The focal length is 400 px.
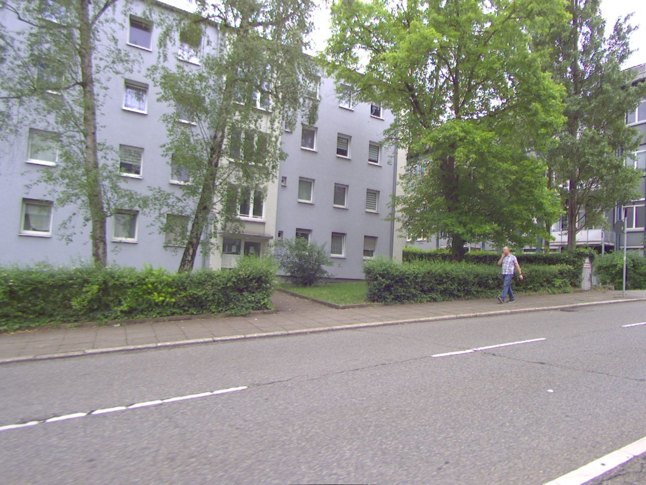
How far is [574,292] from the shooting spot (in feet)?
52.8

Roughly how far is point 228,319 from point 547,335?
7.00 meters

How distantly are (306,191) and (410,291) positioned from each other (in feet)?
35.7

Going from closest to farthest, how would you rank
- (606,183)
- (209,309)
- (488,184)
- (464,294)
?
(209,309)
(464,294)
(488,184)
(606,183)

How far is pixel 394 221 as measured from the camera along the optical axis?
24313 mm

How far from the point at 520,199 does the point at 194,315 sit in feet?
43.5

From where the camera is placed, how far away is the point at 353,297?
41.9 feet

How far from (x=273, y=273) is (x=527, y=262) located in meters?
11.1

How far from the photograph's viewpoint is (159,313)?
367 inches

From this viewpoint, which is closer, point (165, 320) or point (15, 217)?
point (165, 320)

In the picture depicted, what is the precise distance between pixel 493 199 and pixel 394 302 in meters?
5.61

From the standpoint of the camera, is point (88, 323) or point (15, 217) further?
point (15, 217)

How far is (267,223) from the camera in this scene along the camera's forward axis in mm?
20356

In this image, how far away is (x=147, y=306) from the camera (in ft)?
30.4

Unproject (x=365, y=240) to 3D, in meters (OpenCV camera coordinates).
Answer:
(2.57, -0.14, 23.79)

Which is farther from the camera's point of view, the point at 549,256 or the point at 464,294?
the point at 549,256

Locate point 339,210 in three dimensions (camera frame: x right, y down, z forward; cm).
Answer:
(93, -172, 2255)

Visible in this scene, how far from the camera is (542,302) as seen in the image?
12956mm

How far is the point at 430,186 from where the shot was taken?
57.2 ft

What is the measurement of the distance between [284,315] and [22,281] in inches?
218

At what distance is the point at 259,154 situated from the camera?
11593mm

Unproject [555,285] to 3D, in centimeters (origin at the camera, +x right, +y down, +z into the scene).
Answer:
(1003, 180, 1684)

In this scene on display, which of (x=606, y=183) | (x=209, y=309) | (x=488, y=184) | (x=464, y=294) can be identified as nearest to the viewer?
(x=209, y=309)
